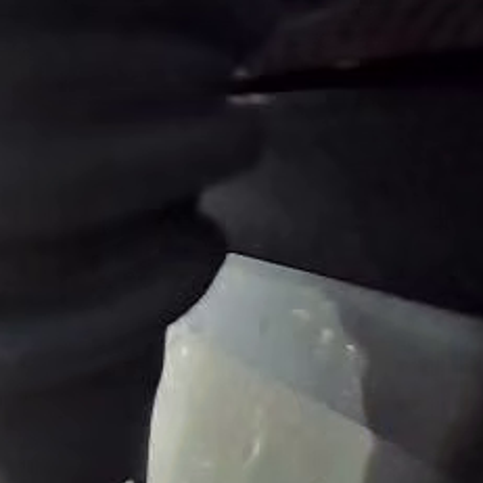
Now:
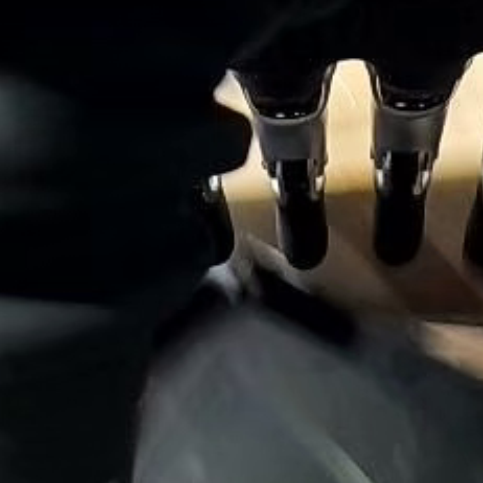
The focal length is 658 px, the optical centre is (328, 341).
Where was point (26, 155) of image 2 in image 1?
on the gripper
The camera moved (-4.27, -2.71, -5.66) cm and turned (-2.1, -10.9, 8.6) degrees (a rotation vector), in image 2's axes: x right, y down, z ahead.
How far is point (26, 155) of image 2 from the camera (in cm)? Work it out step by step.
In image 1: it moves with the camera, so can't triangulate
Depth by eye ≈ 4.8 cm
